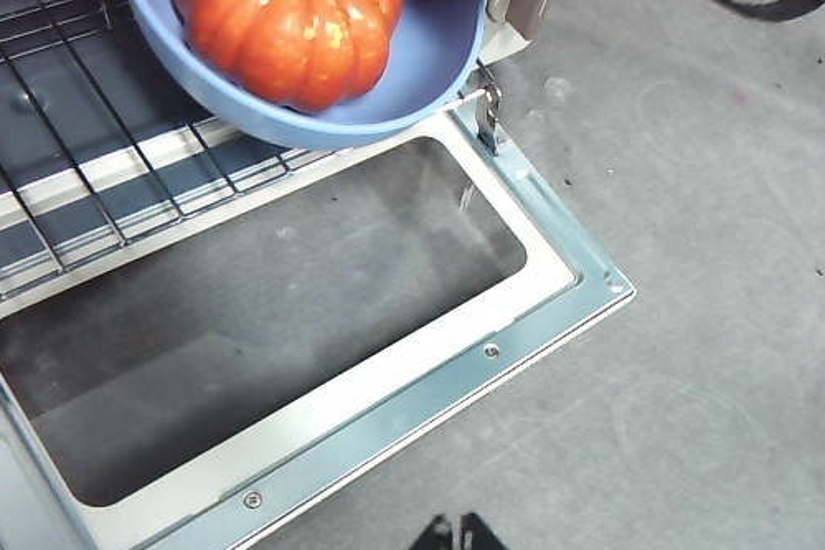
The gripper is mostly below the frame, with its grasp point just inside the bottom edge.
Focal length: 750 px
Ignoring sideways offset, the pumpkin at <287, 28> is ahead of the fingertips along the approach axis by 18.7cm.
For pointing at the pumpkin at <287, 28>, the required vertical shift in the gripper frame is up.
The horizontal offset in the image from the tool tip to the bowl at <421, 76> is 1.6cm to the left.
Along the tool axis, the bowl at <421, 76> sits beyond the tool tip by 22.8cm.
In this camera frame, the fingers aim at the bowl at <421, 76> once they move up.
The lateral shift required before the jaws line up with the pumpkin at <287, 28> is 6.2cm to the left.
